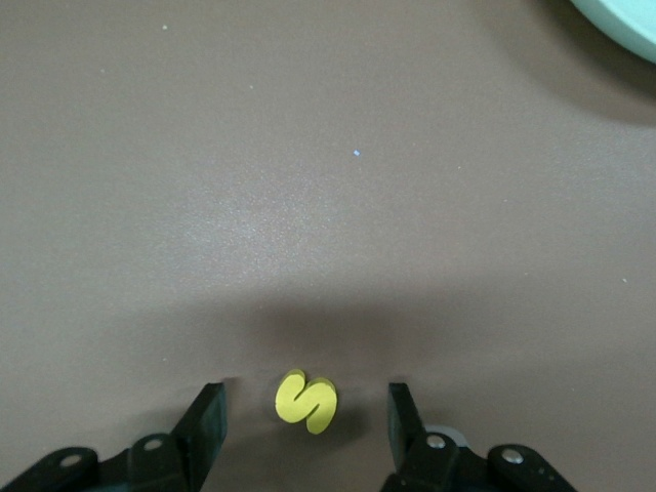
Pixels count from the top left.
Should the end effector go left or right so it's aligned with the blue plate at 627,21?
right
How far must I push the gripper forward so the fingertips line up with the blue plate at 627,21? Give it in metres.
0.006 metres
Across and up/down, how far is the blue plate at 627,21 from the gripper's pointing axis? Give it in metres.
right 0.128 metres; up 0.153 metres
